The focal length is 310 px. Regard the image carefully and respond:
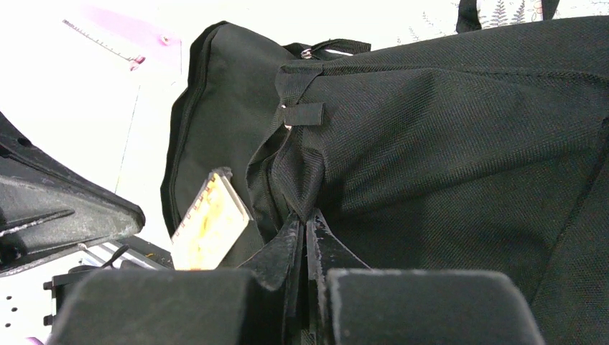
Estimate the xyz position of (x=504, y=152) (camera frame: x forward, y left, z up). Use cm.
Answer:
(14.1, -9.0, 1.1)

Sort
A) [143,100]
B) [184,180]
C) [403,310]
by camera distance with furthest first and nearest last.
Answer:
[143,100] > [184,180] > [403,310]

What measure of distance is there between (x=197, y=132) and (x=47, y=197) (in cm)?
20.6

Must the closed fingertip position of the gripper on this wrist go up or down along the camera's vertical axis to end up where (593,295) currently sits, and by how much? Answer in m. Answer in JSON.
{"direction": "down", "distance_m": 0.036}

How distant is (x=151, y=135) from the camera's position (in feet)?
2.118

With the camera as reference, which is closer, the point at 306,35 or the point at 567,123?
the point at 567,123

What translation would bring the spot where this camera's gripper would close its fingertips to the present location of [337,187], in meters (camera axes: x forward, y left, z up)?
(0.005, -0.015, 0.012)

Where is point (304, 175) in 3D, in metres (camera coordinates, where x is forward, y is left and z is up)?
(0.149, 0.001, 0.001)

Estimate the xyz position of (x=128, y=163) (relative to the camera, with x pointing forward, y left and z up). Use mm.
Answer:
(682, 397, 28)

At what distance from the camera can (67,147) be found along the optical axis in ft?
2.249

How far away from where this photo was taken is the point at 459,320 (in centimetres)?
3.0

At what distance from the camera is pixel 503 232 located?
15.4cm

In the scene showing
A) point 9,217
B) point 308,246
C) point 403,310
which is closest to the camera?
point 403,310

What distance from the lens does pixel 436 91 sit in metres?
0.148

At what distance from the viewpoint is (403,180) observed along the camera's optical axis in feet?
0.510

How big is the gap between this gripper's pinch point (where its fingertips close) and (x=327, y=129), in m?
0.043

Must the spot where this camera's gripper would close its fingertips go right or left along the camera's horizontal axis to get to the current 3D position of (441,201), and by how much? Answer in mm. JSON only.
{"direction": "right", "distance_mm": 70}

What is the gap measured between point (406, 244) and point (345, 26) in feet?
1.116

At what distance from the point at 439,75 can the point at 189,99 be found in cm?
30.1

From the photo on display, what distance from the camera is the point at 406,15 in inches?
14.39

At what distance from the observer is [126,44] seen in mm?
544

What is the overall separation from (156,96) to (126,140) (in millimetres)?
142

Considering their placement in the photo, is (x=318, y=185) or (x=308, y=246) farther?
(x=318, y=185)

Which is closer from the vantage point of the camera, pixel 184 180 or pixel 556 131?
pixel 556 131

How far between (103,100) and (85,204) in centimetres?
69.5

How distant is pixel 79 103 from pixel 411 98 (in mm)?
795

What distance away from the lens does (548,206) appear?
14.8 centimetres
